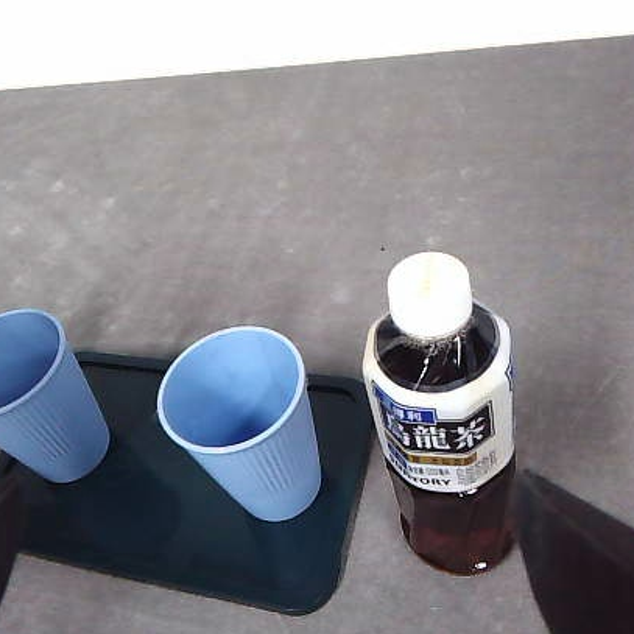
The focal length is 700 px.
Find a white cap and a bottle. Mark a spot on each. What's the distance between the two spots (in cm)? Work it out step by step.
White cap: pixel (430, 296), depth: about 25.9 cm
Bottle: pixel (436, 359), depth: about 27.1 cm
Offset in the image plane: about 2.4 cm
Depth offset = 27.1 - 25.9 = 1.2 cm
Distance = sqrt(offset in the image plane^2 + depth offset^2) = sqrt(2.4^2 + 1.2^2) = 2.7 cm
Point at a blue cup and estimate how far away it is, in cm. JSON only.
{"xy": [11, 379], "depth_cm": 47.2}
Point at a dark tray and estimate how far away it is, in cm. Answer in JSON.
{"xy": [150, 519], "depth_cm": 45.2}
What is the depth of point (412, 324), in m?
0.265
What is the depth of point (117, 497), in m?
0.468
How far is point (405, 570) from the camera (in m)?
0.399
